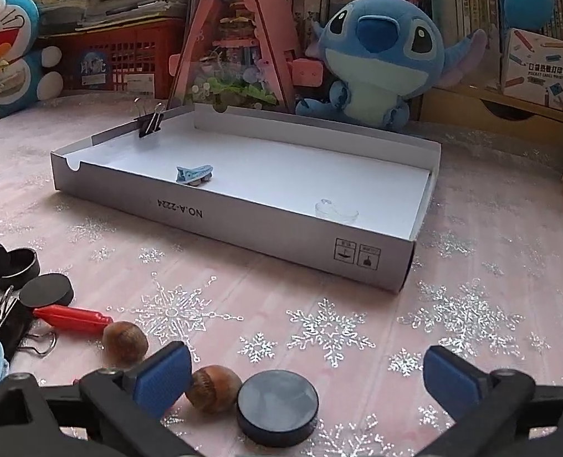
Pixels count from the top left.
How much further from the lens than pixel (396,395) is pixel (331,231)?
6.4 cm.
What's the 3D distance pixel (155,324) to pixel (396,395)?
12.2 cm.
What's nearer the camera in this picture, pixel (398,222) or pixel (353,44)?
Pixel (398,222).
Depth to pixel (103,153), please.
37.0 cm.
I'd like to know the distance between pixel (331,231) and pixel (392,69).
27.1 cm.
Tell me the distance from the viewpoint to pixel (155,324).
19.9 cm.
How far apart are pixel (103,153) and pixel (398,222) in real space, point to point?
27.7 cm.
